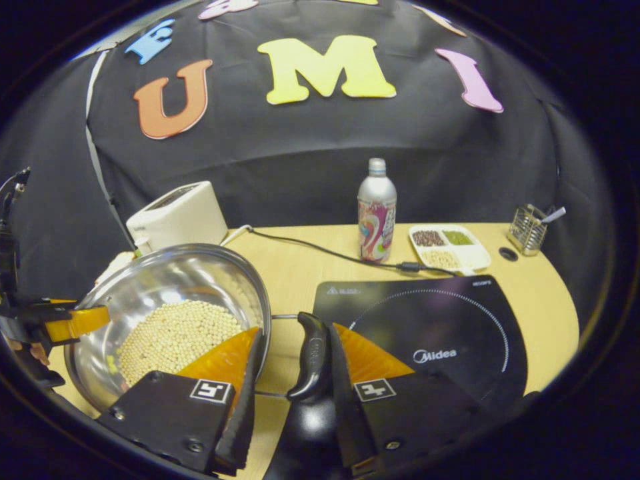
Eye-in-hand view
<question>Give the depth of the bottle at (377, 213) relative to the camera. Measure in cm. Answer in JSON.</question>
<answer>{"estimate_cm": 33.6}</answer>
<question>What distance separates the spot at (331, 264) from the camera? Measure in cm. Answer in JSON.</question>
<answer>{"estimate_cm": 40.1}</answer>
<question>distance from camera to the table at (303, 273)? Measure in cm. Answer in JSON.</question>
<answer>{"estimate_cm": 38.0}</answer>
<question>how far between the bottle at (377, 213) and the table at (303, 273)
Measure in cm. Answer in JSON.</question>
<answer>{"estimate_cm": 17.6}</answer>
<question>What's the z-distance of the divided dish at (449, 247) from the camera? Measure in cm. Answer in JSON.</question>
<answer>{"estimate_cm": 39.0}</answer>
